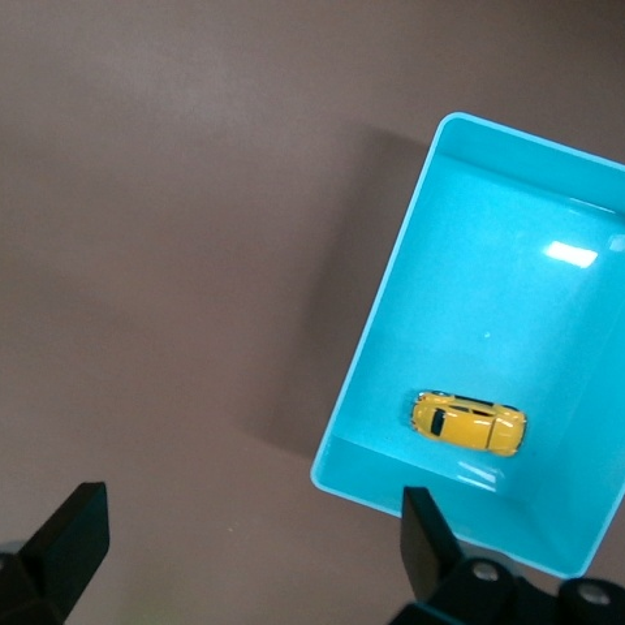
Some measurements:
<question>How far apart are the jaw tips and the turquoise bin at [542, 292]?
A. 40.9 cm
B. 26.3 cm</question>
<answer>A</answer>
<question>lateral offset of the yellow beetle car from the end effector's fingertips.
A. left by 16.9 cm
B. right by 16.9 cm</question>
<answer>B</answer>
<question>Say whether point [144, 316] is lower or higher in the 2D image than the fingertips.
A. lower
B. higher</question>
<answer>B</answer>
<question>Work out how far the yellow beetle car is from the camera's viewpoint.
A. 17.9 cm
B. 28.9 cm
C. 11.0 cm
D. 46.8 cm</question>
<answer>D</answer>
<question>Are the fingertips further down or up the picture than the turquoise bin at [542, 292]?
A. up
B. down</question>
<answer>B</answer>
